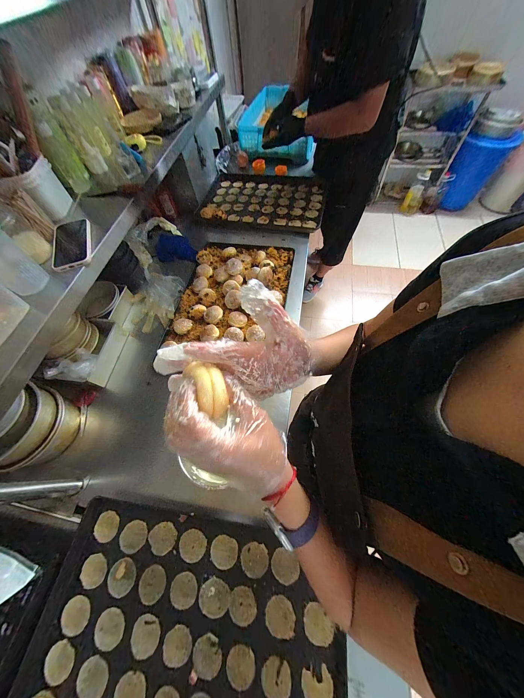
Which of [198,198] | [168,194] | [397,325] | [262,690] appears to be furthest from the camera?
[198,198]

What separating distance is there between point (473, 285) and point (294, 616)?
0.654m

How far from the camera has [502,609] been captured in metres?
0.116

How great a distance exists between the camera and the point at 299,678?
0.409m

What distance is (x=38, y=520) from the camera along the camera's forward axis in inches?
21.55

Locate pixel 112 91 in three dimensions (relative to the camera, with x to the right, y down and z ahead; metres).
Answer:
(-0.524, -0.904, 0.775)

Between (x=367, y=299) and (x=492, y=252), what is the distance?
5.880 ft

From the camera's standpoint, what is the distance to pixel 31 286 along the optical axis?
0.479m

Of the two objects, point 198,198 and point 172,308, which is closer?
point 172,308

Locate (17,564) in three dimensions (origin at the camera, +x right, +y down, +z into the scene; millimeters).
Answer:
(-494, 435, 446)

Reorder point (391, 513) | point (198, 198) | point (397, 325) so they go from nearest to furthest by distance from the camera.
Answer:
1. point (391, 513)
2. point (397, 325)
3. point (198, 198)

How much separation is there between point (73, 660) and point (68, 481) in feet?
1.069

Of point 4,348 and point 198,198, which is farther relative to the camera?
point 198,198

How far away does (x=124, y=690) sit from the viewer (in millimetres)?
419

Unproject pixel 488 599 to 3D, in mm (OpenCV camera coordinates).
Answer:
(124, 137, 121)

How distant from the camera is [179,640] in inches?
17.30

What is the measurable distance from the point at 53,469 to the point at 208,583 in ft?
1.849

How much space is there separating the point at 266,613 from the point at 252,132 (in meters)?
1.902

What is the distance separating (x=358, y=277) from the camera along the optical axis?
1817 millimetres

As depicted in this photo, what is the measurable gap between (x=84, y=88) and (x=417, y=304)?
1.121 meters

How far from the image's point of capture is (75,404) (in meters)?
0.678

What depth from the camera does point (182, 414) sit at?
0.625 feet

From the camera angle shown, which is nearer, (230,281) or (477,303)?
(477,303)
